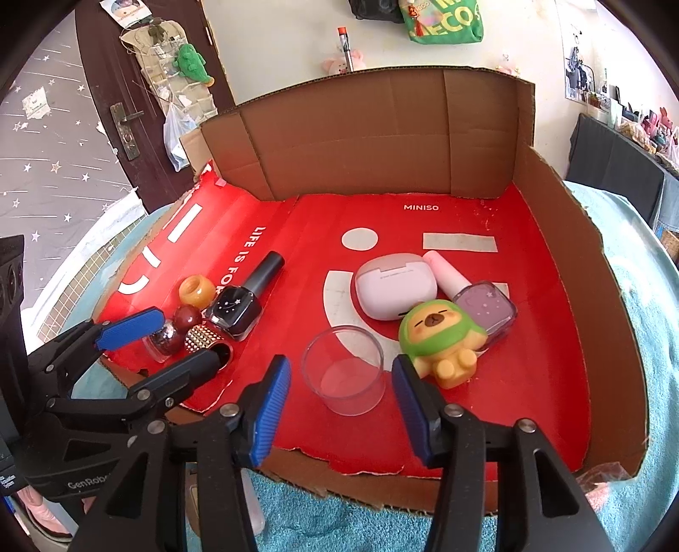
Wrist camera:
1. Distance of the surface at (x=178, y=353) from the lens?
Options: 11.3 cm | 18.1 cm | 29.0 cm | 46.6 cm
18.1 cm
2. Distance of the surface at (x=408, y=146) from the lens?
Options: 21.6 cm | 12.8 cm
21.6 cm
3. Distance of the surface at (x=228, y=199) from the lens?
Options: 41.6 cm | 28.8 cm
28.8 cm
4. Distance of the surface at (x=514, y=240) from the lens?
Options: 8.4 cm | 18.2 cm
18.2 cm
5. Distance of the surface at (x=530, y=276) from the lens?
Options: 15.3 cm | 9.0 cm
15.3 cm
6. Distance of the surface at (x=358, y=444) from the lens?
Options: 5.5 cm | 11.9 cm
11.9 cm
